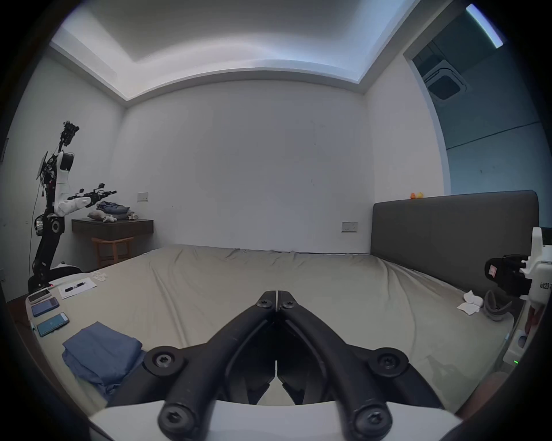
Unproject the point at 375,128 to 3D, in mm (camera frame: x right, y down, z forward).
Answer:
(1051, -982, 1346)

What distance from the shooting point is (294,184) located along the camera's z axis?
1.444 metres

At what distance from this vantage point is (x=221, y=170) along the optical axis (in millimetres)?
1417

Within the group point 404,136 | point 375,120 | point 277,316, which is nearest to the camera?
point 277,316

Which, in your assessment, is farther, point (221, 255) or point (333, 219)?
point (333, 219)

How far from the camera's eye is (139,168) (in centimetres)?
137.8

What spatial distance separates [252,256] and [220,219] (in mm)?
468

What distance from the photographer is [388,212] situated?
118.6cm

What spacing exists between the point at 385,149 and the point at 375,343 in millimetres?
1573

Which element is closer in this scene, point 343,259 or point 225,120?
point 343,259

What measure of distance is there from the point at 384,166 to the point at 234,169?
4.675 feet

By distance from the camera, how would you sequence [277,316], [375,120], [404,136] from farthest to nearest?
1. [375,120]
2. [404,136]
3. [277,316]

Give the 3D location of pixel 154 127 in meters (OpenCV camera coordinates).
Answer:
(-1.428, -1.102, 1.360)

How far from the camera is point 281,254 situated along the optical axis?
1359 mm

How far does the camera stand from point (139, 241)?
1.416 m

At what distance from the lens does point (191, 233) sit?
1.436 m

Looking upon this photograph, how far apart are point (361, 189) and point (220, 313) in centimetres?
155.7

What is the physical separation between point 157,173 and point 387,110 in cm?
240.2

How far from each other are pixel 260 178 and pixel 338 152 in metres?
0.804

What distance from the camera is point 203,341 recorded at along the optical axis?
1.094ft

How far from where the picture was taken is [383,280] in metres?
0.759

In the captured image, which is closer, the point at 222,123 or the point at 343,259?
the point at 343,259

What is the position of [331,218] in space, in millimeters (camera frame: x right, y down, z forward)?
(514, -25, 1468)
